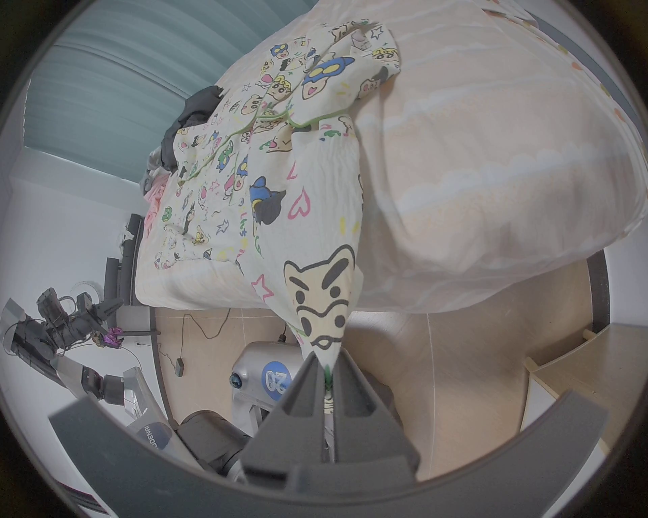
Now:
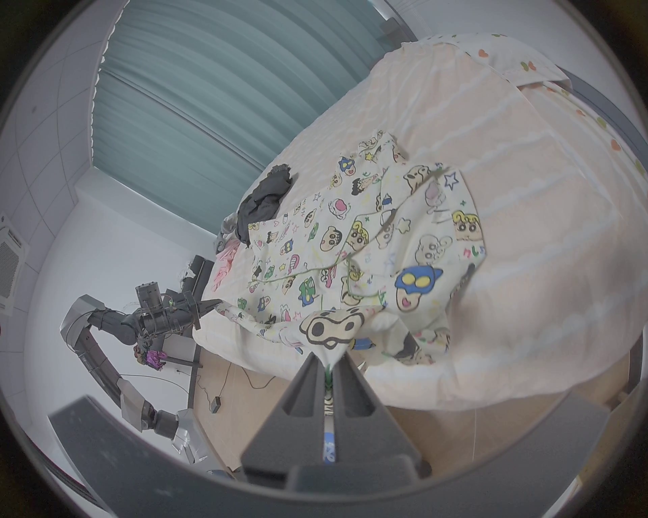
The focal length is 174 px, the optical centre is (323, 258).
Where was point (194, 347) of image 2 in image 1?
[148, 313]
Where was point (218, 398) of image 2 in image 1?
[179, 359]
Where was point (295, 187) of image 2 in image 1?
[225, 97]
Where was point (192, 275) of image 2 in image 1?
[131, 237]
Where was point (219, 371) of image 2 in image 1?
[175, 333]
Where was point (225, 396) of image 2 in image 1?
[186, 356]
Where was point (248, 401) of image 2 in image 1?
[206, 354]
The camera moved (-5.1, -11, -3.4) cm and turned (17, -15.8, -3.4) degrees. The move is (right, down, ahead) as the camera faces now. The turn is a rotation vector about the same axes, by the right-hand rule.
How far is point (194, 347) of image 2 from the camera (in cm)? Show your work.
Same point in image 1: (148, 313)
Lens distortion: too large to triangulate
Estimated depth: about 203.2 cm
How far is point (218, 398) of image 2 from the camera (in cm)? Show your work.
Same point in image 1: (179, 359)
Lens distortion: too large to triangulate
Estimated depth: about 120.5 cm
